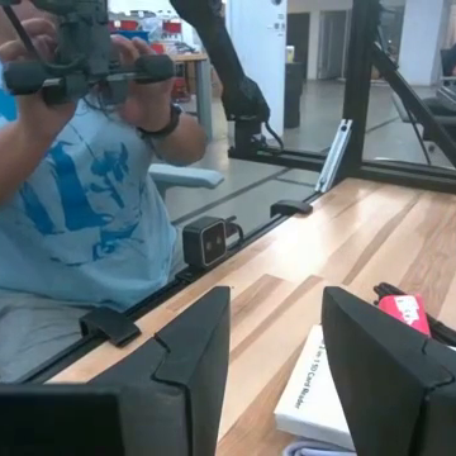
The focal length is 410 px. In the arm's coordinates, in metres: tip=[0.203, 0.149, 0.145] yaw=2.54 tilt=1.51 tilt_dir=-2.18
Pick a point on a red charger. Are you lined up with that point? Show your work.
Red charger: pixel (404, 308)
Where the gripper would land, going straight down: below the picture
Offset right in the picture ≈ 0.126 m
Offset up in the picture ≈ 0.182 m
Picture right, in the arm's axes = (cos(yaw), sin(yaw)) = (cos(2.54), sin(2.54)) = (-0.824, 0.566)
Picture up, in the arm's axes = (-sin(yaw), cos(yaw)) = (-0.566, -0.824)
Move = offset right * picture right + offset up * picture up = 0.126 * (-0.824, 0.566) + 0.182 * (-0.566, -0.824) = (-0.207, -0.079) m
Target = tip + move = (0.203, 0.149) + (-0.207, -0.079) = (-0.004, 0.070) m
Length of the move = sqrt((-0.207)^2 + (-0.079)^2) = 0.222 m
Lined up (within 0.02 m)? 0.222 >= 0.02, so no
